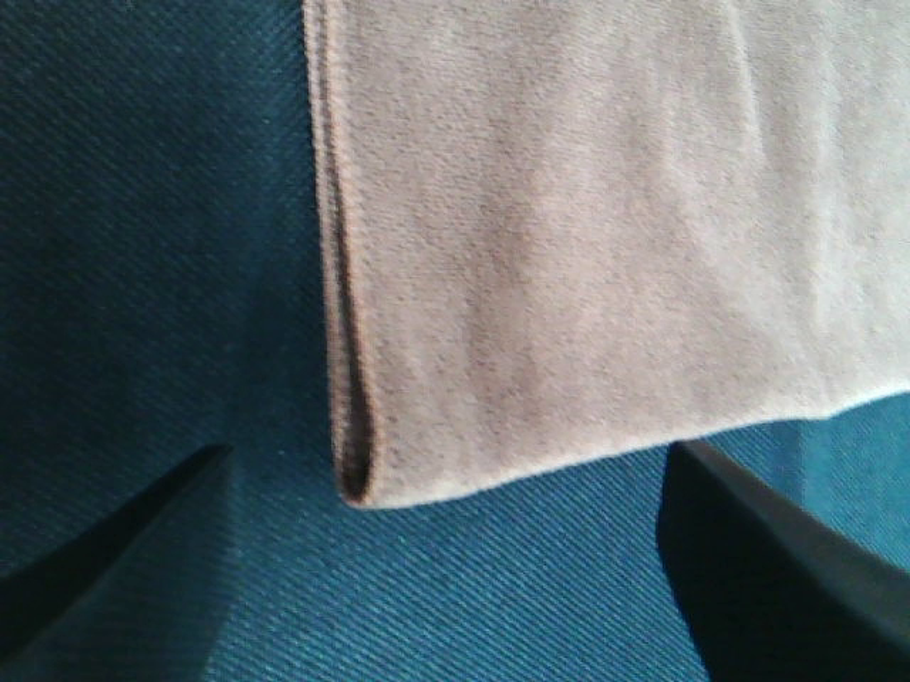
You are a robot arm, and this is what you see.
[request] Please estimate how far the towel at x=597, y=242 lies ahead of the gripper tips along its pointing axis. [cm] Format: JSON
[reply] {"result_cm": 8.3}
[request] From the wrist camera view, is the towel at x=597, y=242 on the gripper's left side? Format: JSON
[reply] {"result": false}
